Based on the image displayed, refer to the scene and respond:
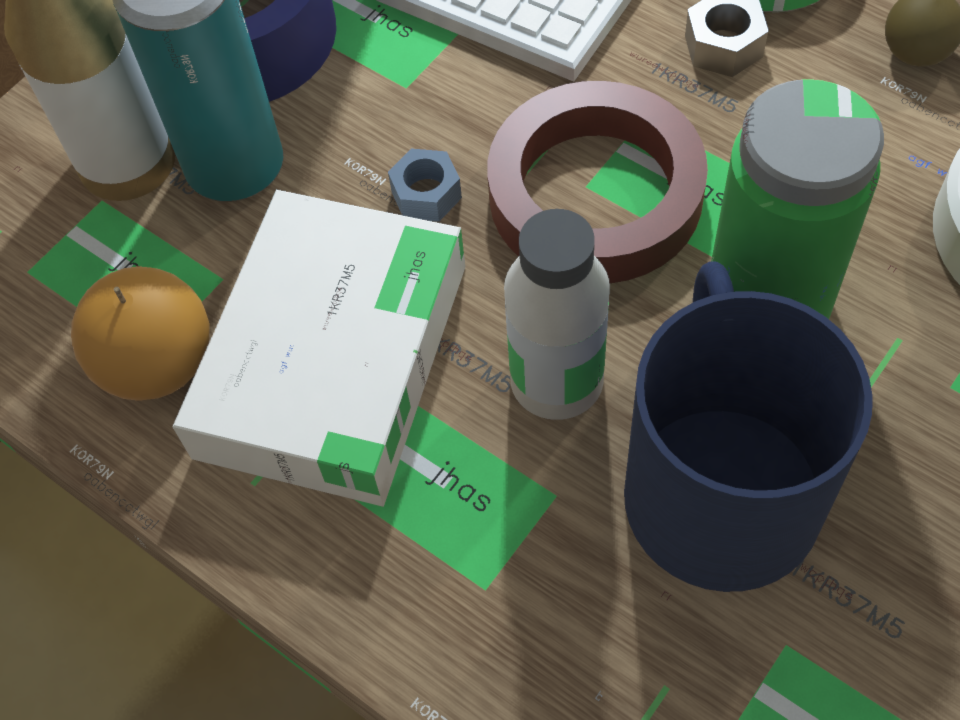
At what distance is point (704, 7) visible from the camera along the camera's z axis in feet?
2.282

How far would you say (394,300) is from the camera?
59.8cm

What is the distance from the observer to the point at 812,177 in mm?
503

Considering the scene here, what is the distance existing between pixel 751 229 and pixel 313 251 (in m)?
0.206

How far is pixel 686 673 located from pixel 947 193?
0.856ft

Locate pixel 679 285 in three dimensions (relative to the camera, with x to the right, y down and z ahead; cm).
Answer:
(9.8, -3.7, 63.6)

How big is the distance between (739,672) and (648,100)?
0.290 metres

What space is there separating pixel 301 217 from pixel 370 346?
81 mm

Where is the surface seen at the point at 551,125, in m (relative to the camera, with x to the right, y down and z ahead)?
(0.037, -0.120, 0.666)

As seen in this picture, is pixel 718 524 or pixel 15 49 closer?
pixel 718 524

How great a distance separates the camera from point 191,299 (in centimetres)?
59.6

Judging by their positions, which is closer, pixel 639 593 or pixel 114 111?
pixel 639 593

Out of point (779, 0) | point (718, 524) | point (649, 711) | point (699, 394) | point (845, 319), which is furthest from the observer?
point (779, 0)

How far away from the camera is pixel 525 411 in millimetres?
607

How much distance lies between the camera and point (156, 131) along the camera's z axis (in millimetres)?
660

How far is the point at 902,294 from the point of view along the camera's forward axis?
627 mm

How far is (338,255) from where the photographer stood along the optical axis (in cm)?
61.2
